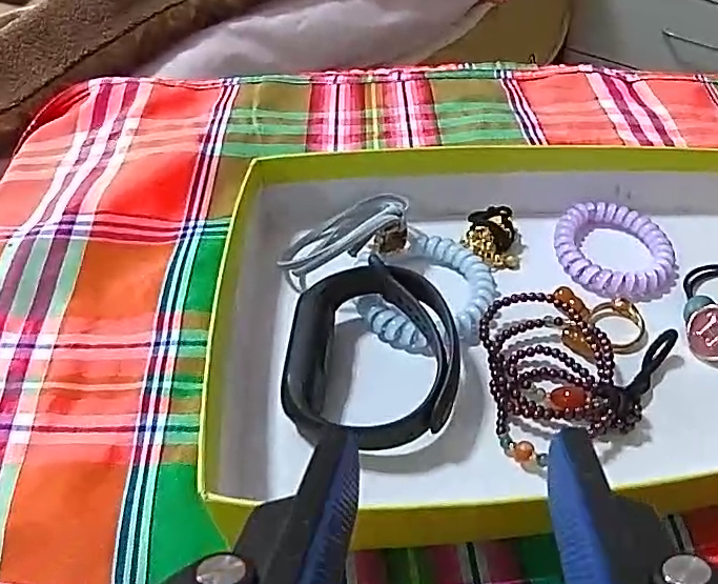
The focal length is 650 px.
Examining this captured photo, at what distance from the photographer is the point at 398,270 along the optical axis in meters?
0.214

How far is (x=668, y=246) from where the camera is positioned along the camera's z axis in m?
0.241

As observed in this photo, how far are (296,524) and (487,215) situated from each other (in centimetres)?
18.5

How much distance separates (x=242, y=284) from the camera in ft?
0.733

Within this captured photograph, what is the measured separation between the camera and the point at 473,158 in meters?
0.256

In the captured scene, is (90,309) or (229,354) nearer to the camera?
(229,354)

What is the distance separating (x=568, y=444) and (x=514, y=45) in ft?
2.629

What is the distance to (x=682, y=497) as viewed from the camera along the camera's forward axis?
15.6cm

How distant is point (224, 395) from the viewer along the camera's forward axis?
0.187 metres

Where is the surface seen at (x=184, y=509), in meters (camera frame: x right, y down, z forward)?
(-0.054, 0.065, 0.182)

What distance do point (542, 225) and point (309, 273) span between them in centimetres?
10.0

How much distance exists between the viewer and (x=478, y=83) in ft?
1.142

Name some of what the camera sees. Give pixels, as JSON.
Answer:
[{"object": "black band", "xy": [370, 362]}, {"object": "purple coil tie", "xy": [615, 247]}, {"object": "dark bead bracelet", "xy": [545, 371]}, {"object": "blue coil tie", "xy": [432, 283]}]

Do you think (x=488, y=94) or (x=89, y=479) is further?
(x=488, y=94)

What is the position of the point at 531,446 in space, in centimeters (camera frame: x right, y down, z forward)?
(5.1, 4.6, 18.4)

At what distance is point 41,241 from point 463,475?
0.666 ft

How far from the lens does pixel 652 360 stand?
0.205 metres

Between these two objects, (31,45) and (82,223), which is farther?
(31,45)
